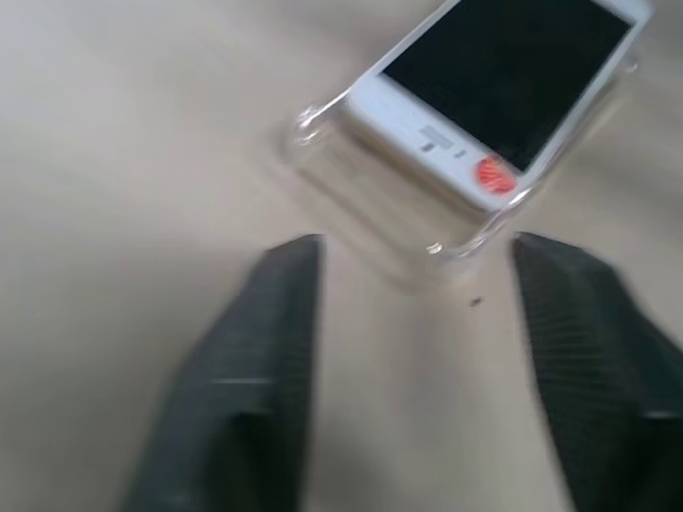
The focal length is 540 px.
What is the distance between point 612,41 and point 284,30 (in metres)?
0.109

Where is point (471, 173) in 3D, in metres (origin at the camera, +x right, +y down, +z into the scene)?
(0.034, -0.022, 0.139)

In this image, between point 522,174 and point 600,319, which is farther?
point 522,174

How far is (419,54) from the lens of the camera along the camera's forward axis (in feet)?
0.515

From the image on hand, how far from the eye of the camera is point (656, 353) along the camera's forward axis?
65 mm

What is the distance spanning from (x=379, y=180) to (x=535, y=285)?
67 millimetres

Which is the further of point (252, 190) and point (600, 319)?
point (252, 190)

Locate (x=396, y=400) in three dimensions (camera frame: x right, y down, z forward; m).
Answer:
(0.010, 0.025, 0.095)

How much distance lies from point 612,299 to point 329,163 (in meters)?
0.092

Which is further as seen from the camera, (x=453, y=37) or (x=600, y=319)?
(x=453, y=37)

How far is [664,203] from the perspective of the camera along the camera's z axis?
151mm

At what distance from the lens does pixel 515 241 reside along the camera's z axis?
13.2 cm

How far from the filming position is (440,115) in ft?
0.482

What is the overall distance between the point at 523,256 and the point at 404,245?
3.2cm

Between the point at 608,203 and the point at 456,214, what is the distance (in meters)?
0.046

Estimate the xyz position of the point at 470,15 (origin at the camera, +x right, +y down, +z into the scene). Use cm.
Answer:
(4.2, -7.8, 16.9)

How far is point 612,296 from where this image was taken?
2.85 inches

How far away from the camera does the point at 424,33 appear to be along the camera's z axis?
162 mm

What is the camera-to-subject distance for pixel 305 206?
13.9 centimetres

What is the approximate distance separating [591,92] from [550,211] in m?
0.045

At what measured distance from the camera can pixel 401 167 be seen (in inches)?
5.73
